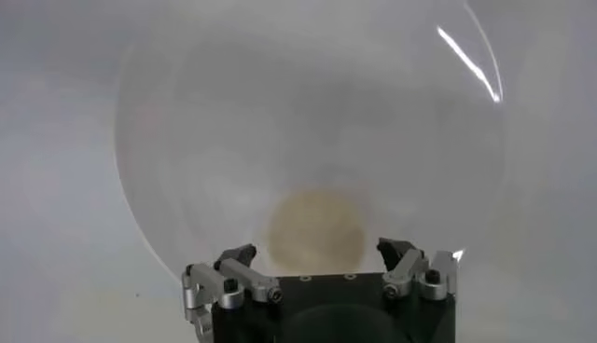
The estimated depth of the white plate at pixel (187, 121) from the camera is 24.8 cm.
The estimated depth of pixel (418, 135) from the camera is 26.9 cm.
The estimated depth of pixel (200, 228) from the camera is 25.3 cm.
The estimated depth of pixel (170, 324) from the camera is 26.0 cm.
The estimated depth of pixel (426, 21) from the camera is 25.5 cm.
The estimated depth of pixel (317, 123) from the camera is 26.1 cm.
